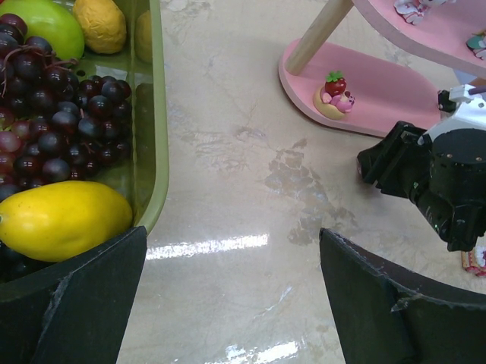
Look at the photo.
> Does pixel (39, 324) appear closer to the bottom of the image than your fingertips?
Yes
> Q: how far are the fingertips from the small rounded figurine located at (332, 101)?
36.3cm
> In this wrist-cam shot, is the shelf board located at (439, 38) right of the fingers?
Yes
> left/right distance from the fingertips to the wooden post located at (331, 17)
12.0cm right
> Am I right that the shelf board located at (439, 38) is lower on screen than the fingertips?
No
